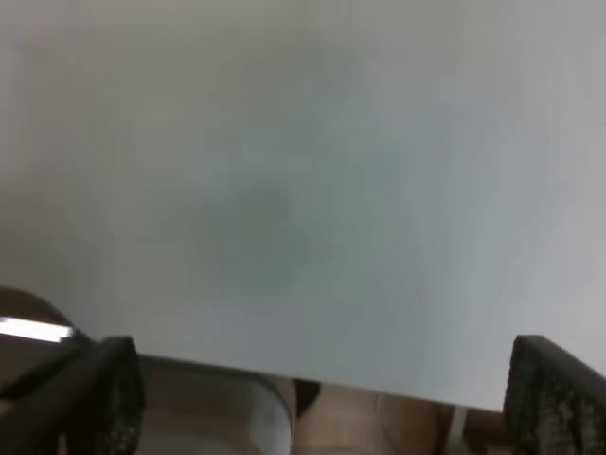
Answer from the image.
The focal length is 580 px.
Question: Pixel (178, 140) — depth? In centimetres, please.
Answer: 31.2 cm

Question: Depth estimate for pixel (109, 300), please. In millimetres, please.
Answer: 320 mm

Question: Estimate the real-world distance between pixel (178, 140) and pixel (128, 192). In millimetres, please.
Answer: 40 mm

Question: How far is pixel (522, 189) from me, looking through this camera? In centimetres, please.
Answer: 30.1 cm

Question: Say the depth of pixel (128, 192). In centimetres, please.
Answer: 31.5 cm

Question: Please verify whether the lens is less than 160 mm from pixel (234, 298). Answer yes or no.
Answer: no

